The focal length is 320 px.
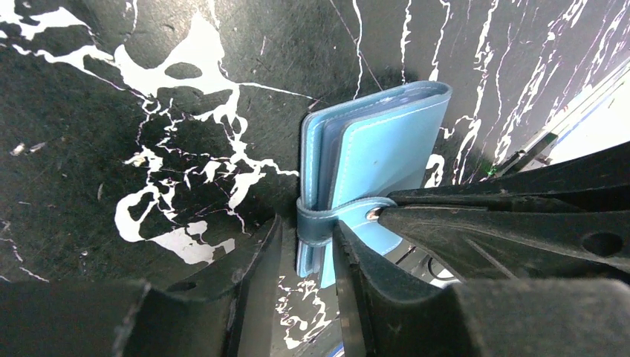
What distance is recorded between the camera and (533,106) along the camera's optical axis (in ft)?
0.947

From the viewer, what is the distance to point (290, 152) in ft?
0.430

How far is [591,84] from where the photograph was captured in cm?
37.6

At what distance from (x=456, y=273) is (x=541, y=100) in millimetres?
240

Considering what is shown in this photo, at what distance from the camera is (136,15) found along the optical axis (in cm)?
7.5

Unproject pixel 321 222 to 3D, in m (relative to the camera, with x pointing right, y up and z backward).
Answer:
(0.005, -0.018, -0.143)

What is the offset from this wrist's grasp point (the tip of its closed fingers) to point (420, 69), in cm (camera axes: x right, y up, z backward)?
(5.6, 7.2, -0.5)

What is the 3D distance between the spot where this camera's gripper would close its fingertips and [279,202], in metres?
0.015

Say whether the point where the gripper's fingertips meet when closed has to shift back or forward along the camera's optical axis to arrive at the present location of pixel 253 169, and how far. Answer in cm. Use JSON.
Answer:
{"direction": "back", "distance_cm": 2.6}

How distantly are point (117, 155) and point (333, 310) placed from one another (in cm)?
21.6

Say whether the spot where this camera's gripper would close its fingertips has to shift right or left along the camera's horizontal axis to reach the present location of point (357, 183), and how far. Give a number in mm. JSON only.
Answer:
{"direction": "right", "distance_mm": 24}

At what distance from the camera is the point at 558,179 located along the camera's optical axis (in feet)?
0.397

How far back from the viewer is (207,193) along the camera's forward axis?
4.57 inches

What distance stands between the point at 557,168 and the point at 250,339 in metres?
0.128

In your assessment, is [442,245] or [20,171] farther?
[442,245]

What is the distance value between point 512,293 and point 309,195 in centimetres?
11.4

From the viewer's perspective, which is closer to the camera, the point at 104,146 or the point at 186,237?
the point at 104,146

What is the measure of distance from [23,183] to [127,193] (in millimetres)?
24

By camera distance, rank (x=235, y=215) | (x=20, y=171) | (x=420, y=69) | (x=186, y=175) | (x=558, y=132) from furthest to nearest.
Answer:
(x=558, y=132), (x=420, y=69), (x=235, y=215), (x=186, y=175), (x=20, y=171)

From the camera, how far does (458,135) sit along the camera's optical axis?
22.2 cm

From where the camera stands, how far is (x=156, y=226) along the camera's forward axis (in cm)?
11.0

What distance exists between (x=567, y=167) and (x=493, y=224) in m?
0.036

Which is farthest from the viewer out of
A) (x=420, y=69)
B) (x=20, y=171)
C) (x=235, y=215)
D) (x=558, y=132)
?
(x=558, y=132)

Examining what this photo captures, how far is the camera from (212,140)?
10.6 cm

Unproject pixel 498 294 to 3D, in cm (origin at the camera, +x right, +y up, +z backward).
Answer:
(2.0, -1.2, -3.3)

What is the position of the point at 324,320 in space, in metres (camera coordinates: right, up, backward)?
(0.012, -0.113, -0.260)

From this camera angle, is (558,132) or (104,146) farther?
(558,132)
